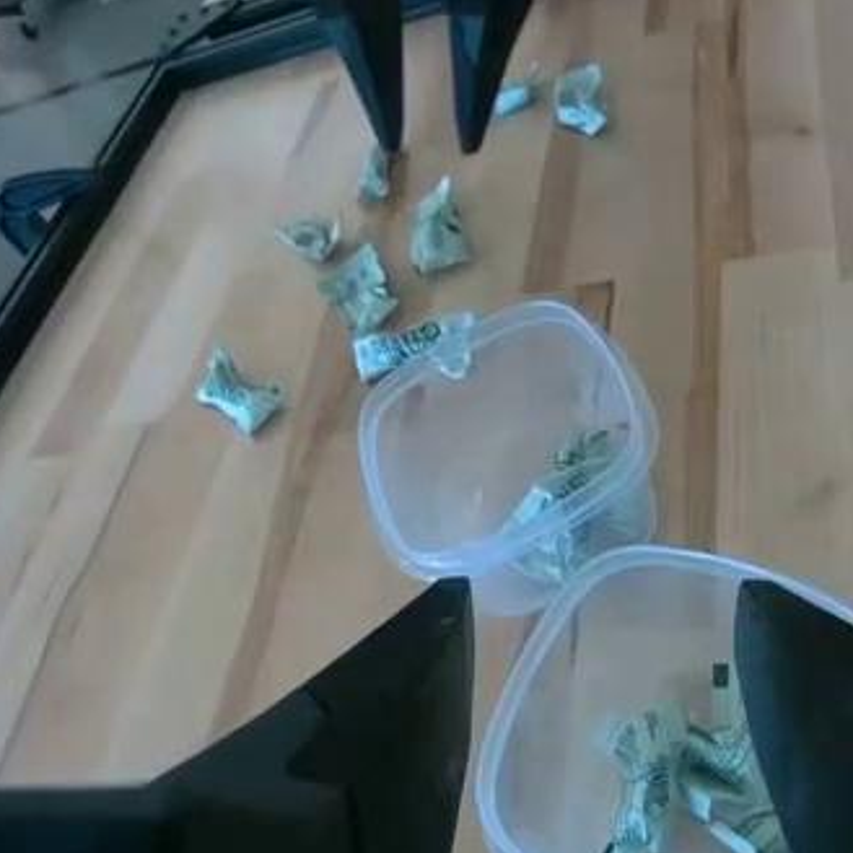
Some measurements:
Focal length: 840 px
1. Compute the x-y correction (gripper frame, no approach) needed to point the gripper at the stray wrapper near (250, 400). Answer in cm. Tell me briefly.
It's 13.6 cm left and 4.3 cm down.
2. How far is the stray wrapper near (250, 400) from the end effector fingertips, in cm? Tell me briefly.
It's 30.0 cm.
